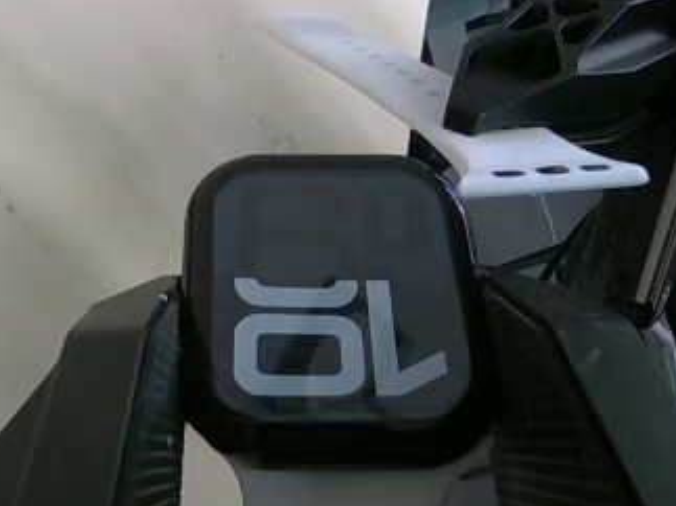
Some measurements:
(1) How far does the camera sit from the spot at (591, 371)?
Solution: 0.071m
(2) Less than 0.06m from the camera: is that where the watch near (327, 306) is?
Solution: no
(3) How long would a straight line from the spot at (151, 61) to the watch near (327, 306) be?
Solution: 0.161m
(4) What's the z-distance of the spot at (407, 385) from the camera?
Solution: 0.087m
